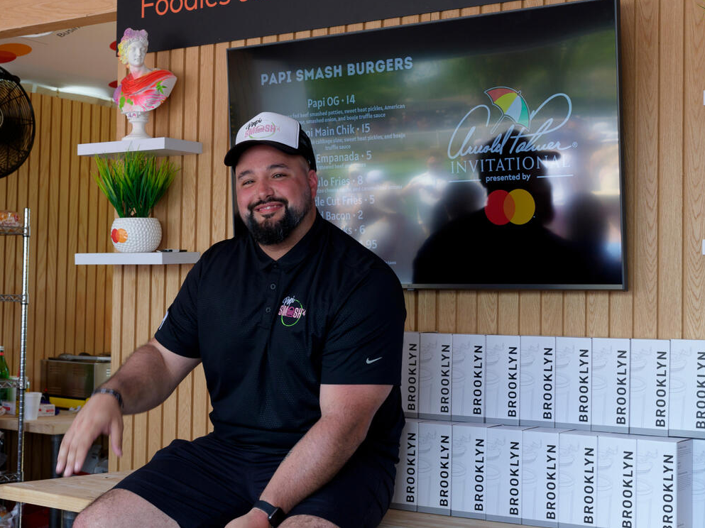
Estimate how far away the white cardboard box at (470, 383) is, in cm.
277.9
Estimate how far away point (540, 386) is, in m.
2.691
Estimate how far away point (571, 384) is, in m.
2.646
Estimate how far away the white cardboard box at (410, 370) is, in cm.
285.5
